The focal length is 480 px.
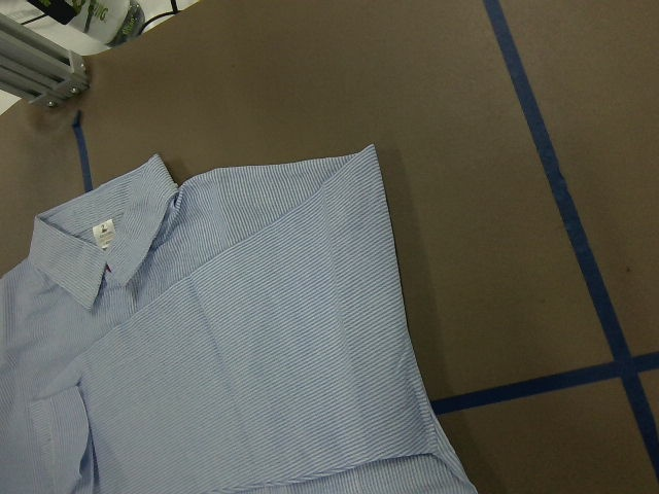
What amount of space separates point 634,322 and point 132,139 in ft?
1.45

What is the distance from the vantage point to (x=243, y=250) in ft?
1.31

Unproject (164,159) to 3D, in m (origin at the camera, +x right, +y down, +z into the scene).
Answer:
(-0.156, -0.081, 0.445)

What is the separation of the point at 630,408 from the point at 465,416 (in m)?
0.10

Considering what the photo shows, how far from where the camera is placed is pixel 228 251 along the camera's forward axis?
40.3 cm

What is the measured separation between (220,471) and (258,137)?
27.8 cm

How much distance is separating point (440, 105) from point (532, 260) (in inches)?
5.20

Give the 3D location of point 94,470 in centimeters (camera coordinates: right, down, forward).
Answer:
(-21.6, 20.6, 43.2)

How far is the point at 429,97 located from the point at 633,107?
135 mm

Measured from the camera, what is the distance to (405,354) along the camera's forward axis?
332mm

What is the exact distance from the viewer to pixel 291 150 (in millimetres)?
397

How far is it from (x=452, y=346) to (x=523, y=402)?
0.06m

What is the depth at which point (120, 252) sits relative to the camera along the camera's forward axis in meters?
0.44

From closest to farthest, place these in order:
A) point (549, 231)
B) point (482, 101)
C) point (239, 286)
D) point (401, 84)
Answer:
1. point (549, 231)
2. point (482, 101)
3. point (401, 84)
4. point (239, 286)

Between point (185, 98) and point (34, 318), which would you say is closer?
point (185, 98)

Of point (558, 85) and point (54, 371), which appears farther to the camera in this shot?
point (54, 371)

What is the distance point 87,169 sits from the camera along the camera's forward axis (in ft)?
1.57

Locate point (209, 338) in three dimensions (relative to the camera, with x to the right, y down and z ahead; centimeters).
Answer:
(-10.2, 7.8, 40.2)

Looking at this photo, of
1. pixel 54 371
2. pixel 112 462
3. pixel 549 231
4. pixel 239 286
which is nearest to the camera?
pixel 549 231

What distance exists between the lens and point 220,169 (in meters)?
0.42

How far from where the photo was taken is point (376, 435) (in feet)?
1.10

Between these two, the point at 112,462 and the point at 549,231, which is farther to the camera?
the point at 112,462

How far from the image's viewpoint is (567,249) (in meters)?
0.32
